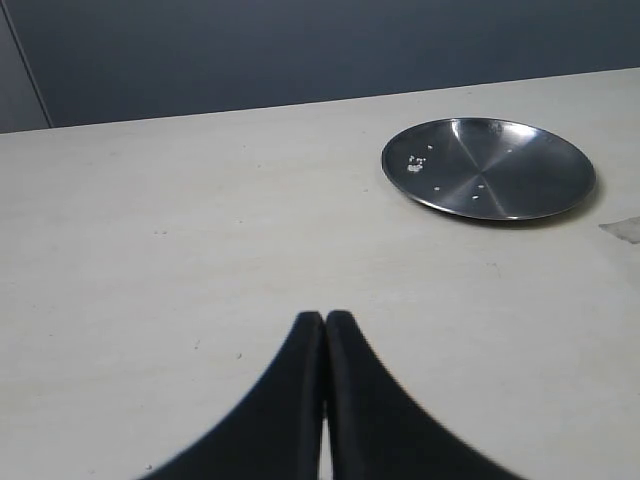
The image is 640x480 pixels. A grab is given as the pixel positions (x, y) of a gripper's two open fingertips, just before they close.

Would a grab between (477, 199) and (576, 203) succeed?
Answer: No

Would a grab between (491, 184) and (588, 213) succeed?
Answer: Yes

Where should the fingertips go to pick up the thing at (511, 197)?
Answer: [[496, 179], [586, 215]]

